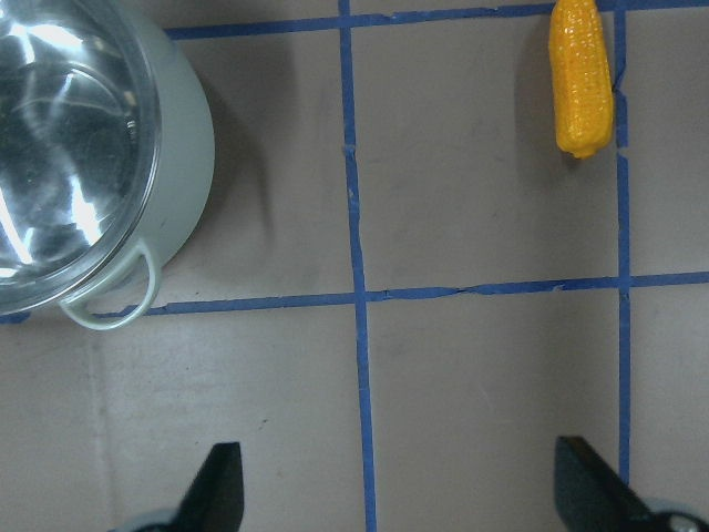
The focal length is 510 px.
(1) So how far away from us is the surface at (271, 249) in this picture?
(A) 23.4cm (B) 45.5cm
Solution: B
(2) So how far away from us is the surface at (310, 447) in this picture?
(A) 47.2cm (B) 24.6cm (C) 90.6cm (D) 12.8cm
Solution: A
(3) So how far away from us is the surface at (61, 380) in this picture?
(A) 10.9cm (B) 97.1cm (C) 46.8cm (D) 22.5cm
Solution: C
